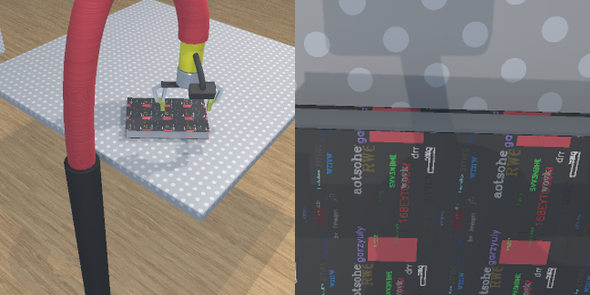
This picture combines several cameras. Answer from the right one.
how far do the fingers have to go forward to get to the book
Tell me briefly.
Close to 71 mm.
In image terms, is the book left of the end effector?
No
